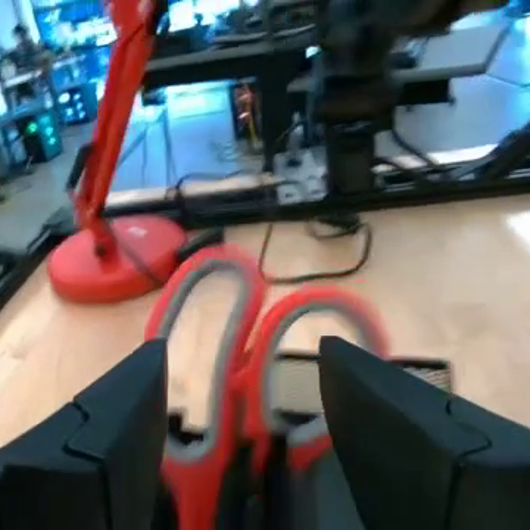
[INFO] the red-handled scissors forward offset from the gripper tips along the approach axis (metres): 0.01
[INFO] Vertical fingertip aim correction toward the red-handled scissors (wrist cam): down
